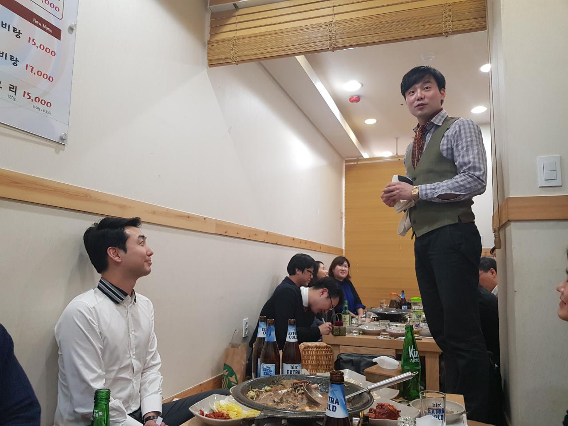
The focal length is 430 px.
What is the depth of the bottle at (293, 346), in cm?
149.1
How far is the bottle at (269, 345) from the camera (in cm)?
147.9
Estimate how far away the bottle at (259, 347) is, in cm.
155.9
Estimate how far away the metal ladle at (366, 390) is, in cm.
116.3
